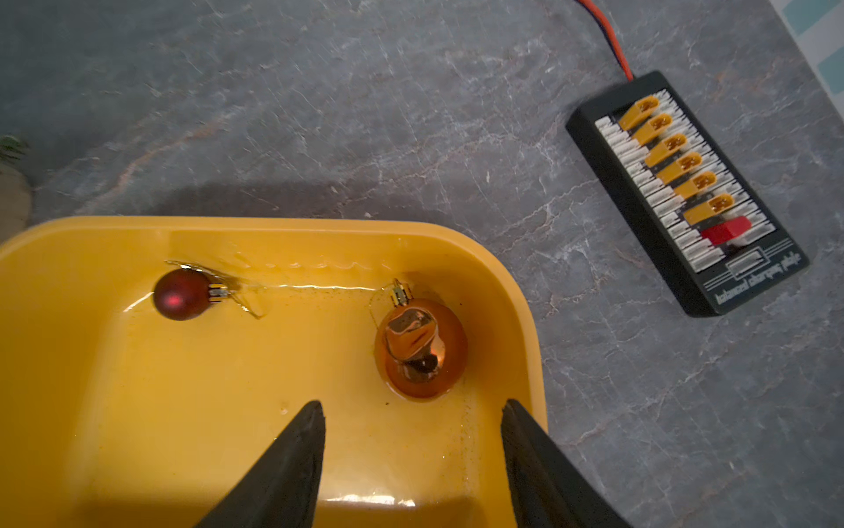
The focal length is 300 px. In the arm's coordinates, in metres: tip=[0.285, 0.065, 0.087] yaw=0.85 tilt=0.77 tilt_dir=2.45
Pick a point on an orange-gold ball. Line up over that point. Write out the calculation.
Orange-gold ball: pixel (420, 350)
Spot straight below the gripper: (428, 398)
Error right in the image: about -0.004 m
Error up in the image: about 0.023 m
Image right, in the arm's axes = (cos(yaw), sin(yaw)) = (cos(0.85), sin(0.85)) = (0.660, 0.751)
Image up, in the arm's axes = (-sin(yaw), cos(yaw)) = (-0.751, 0.660)
Move = error right * image right + error up * image up = -0.004 * (0.660, 0.751) + 0.023 * (-0.751, 0.660) = (-0.020, 0.012) m
New position = tip + move = (0.285, 0.065) + (-0.020, 0.012) = (0.265, 0.077) m
Distance to move = sqrt((-0.020)^2 + 0.012^2) = 0.023 m
Lined up before the move (within 0.02 m)? 0.023 >= 0.02, so no
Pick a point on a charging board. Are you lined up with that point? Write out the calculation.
Charging board: pixel (685, 191)
Spot straight below the gripper: (428, 398)
Error right in the image: about 0.155 m
Error up in the image: about 0.110 m
Image right, in the arm's axes = (cos(yaw), sin(yaw)) = (cos(0.85), sin(0.85)) = (0.660, 0.751)
Image up, in the arm's axes = (-sin(yaw), cos(yaw)) = (-0.751, 0.660)
Move = error right * image right + error up * image up = 0.155 * (0.660, 0.751) + 0.110 * (-0.751, 0.660) = (0.020, 0.189) m
New position = tip + move = (0.285, 0.065) + (0.020, 0.189) = (0.305, 0.254) m
Distance to move = sqrt(0.020^2 + 0.189^2) = 0.190 m
Lined up (within 0.02 m)? 0.190 >= 0.02, so no
